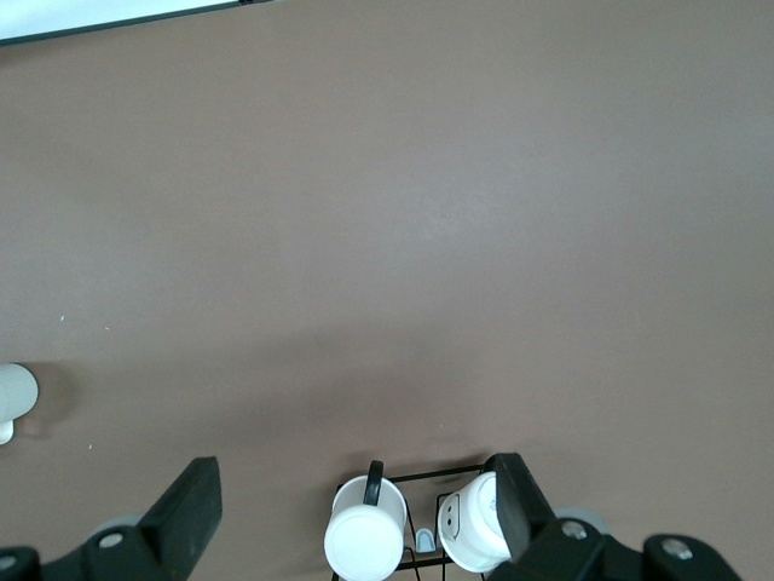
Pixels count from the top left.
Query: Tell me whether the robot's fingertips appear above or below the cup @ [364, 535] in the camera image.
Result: above
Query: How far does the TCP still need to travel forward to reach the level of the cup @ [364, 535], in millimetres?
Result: 325
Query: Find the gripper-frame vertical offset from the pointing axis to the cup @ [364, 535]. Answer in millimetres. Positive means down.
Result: 249
